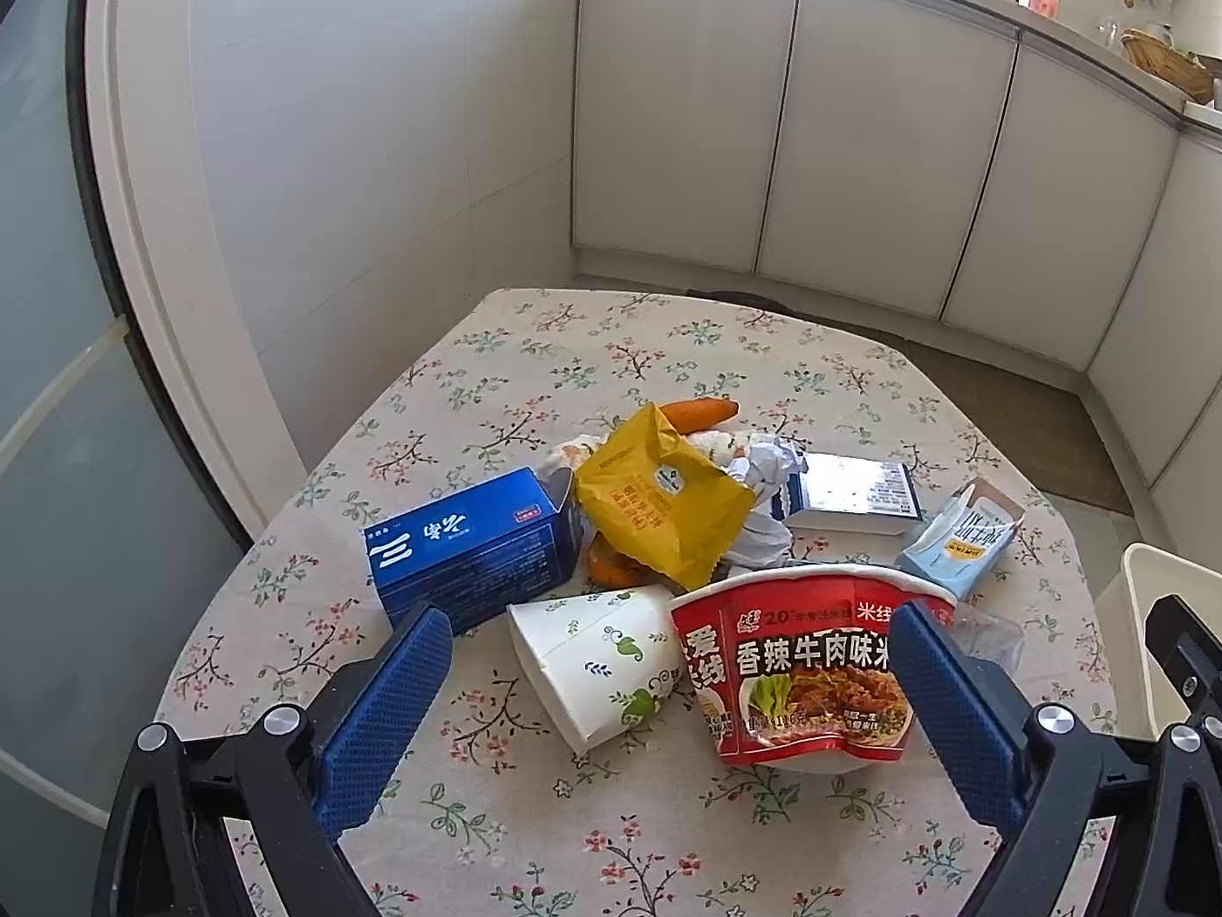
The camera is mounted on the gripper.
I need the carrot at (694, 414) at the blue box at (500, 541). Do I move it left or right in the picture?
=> Left.
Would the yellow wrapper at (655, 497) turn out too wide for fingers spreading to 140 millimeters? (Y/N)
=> N.
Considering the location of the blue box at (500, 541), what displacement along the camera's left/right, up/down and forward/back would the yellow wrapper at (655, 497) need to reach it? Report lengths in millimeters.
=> Left by 78 millimeters, then down by 20 millimeters, then back by 42 millimeters.
